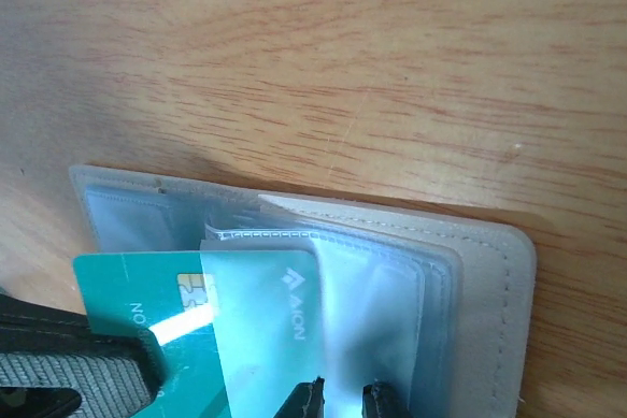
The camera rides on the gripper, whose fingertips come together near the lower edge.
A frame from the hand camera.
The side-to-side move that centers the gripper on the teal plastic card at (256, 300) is 0.019 meters left.
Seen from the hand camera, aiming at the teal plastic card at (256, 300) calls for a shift up.
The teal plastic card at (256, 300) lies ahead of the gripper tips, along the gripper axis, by 0.007 meters.
